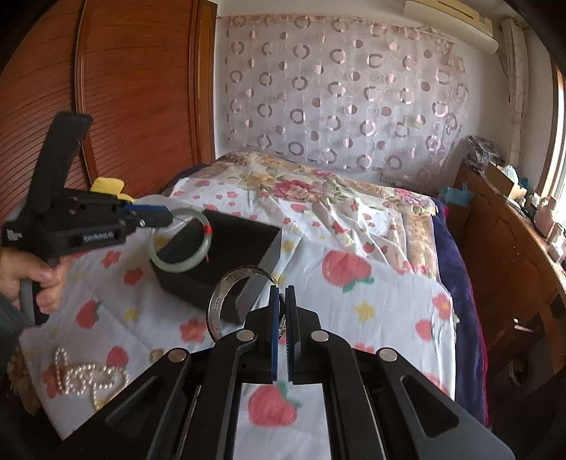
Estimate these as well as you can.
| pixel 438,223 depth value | 0.926 metres. |
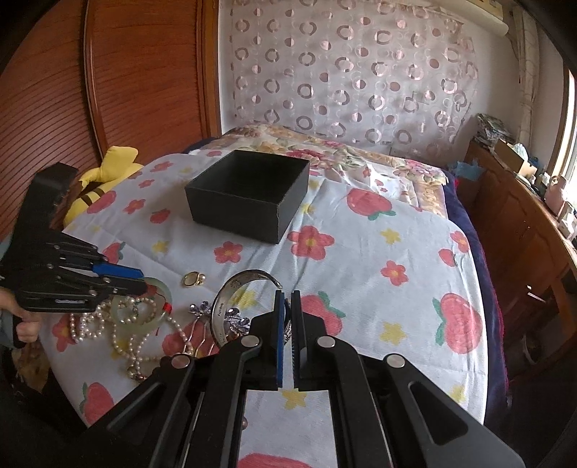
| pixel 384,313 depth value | 0.198 metres. |
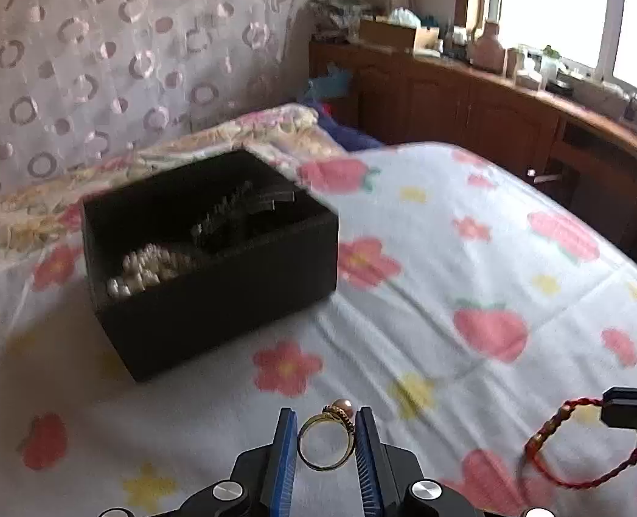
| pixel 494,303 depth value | 0.222 metres. |
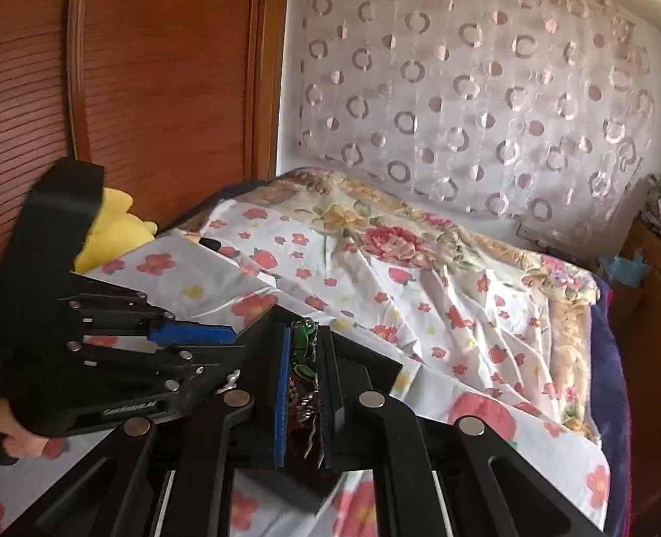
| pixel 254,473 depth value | 0.196 metres. |
